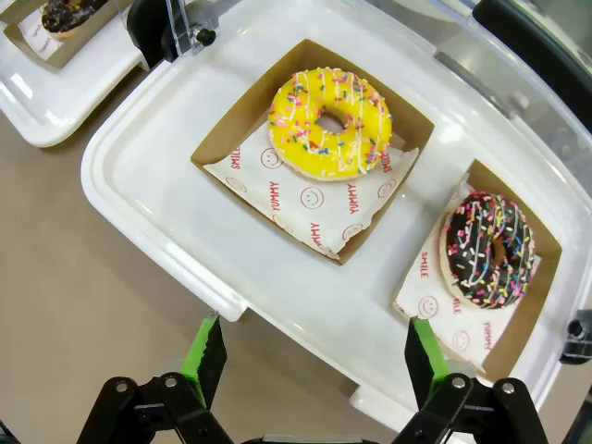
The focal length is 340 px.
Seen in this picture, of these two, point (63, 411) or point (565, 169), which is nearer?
point (63, 411)

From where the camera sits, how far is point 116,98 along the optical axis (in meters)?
0.259

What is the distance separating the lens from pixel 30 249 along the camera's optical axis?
0.752 feet

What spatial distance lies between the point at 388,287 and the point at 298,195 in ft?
0.318

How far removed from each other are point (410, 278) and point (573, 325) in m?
0.170

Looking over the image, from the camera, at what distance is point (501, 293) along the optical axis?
8.60 inches

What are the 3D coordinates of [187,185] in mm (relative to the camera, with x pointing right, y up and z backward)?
(-83, 34, -242)

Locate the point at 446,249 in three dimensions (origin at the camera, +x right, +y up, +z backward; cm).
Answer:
(11.0, -1.4, -23.2)

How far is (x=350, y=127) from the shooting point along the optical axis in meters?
0.238

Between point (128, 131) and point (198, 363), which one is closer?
point (198, 363)

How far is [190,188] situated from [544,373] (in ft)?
1.162

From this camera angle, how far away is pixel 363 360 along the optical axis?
0.232 m

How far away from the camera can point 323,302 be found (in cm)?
23.9

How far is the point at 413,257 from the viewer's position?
0.828 feet

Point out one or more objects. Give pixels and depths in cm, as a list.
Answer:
- sprinkle donut (489, 248): 22.7 cm
- yellow donut (330, 123): 25.5 cm

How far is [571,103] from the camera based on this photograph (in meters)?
0.080

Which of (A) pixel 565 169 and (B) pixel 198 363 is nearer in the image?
(B) pixel 198 363

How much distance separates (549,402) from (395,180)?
0.301 meters
